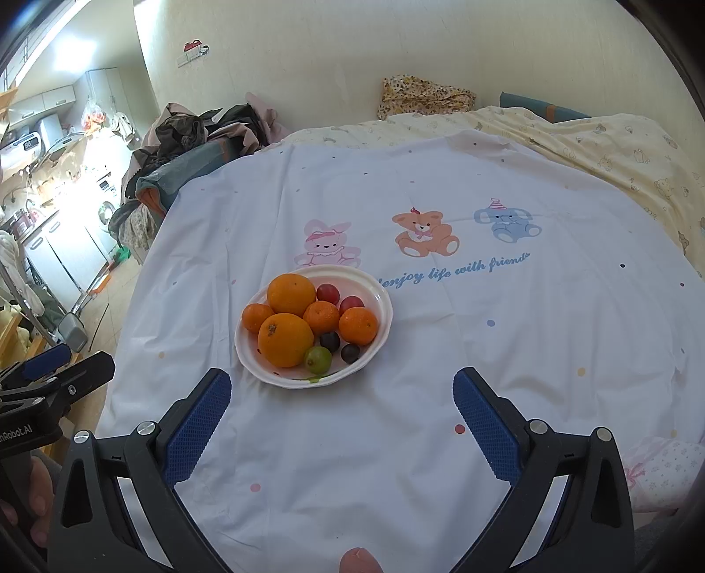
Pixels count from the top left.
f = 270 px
From the camera, how far is the spot at pixel (245, 284)? about 0.419 meters
Need depth of the spot at pixel (215, 220) from the camera. about 0.553 meters
The spot at pixel (346, 407) — depth? about 0.253 meters
Determine whether the spot at pixel (335, 425) or the spot at pixel (205, 202) is closer to the camera. the spot at pixel (335, 425)
